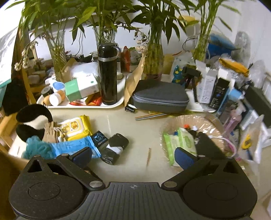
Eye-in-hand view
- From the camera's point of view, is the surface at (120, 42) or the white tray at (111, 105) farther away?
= surface at (120, 42)
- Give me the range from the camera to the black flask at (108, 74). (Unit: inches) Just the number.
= 16.6
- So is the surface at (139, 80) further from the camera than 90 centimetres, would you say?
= No.
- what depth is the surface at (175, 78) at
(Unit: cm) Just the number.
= 57.2
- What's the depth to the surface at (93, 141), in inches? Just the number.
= 14.1
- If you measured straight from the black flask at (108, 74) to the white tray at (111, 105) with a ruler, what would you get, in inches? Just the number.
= 5.2
